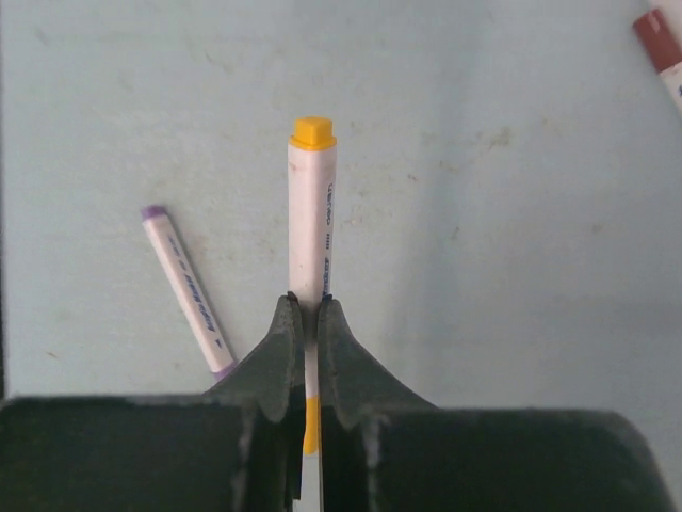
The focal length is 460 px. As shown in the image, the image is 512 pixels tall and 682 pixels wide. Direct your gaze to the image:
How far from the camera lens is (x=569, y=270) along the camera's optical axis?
10.00 inches

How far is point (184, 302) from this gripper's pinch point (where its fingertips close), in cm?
11.0

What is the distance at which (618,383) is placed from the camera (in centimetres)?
25.9

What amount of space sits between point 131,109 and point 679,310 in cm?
31.5

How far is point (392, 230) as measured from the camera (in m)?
0.25

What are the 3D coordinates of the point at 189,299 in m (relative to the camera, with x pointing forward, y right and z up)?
(0.232, -0.078, -0.022)

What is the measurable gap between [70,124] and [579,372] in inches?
12.01

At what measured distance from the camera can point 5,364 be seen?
9.46 inches

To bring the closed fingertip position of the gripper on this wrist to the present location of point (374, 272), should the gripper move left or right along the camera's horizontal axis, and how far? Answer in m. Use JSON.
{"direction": "right", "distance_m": 0.027}

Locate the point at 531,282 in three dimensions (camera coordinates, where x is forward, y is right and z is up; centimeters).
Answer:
(25.3, 10.2, -1.4)

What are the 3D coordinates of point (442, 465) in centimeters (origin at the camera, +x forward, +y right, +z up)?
(3.1, 0.7, -1.4)

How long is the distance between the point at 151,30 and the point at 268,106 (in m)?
0.07

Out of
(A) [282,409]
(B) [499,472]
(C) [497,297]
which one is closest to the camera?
(B) [499,472]

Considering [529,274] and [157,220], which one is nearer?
[157,220]

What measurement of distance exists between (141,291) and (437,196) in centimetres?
16.6

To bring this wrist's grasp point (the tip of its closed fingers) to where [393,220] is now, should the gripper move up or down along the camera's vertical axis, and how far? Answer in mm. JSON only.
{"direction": "up", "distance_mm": 36}

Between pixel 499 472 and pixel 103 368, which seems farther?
pixel 103 368

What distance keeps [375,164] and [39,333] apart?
0.20m

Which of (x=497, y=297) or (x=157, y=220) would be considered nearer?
(x=157, y=220)

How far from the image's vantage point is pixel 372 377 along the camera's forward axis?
85 millimetres

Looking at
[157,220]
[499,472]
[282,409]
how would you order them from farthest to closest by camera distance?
[157,220] → [282,409] → [499,472]

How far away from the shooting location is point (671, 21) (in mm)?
243

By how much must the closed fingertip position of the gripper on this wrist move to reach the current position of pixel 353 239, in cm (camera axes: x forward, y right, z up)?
(9.7, 1.6, 2.6)

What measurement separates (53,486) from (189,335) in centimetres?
22.6

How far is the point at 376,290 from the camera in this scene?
0.815ft

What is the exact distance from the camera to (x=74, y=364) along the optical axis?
0.24 meters

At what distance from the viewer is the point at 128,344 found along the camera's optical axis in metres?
0.24
